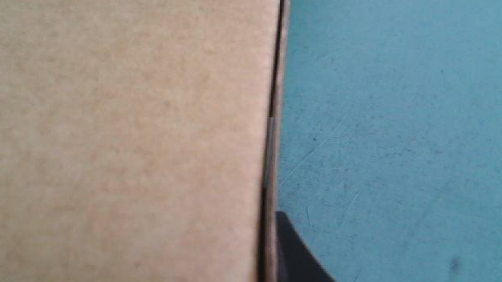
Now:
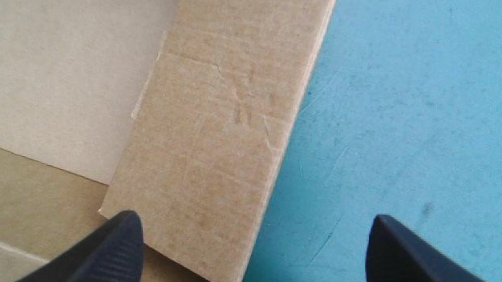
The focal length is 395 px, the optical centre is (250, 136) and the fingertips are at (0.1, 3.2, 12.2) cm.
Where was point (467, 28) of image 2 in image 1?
[461, 86]
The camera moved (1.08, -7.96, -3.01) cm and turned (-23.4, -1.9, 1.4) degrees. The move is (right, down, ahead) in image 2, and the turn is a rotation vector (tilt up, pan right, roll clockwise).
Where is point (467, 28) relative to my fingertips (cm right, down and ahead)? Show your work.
Same point in image 1: (461, 86)
Lens distortion: small
Without the rotation = (461, 86) rotated by (23.4, 1.9, -1.4) degrees = (510, -108)
Parallax in y = -108 − 28 = -136 px
Pixels from centre = -108 − 136 = -244 px
Depth = (focal length × move down − pixels from centre × move ahead) ÷ parallax = (395 × (-7.96) − (-244) × (-3.01)) ÷ (-136) = (-3144.2 − 734.44) ÷ (-136) = -3878.64 ÷ (-136) = 28.5 cm
Right of the camera ≈ 15.5 cm
Down from the camera ≈ -7.7 cm
From the fingertips = (right, down, depth) − fingertips = (15.5, -7.7, 28.5) − (0.1, 3.2, 12.2) = (15.4, -10.9, 16.3) cm
Is that point where the fingertips would close? no
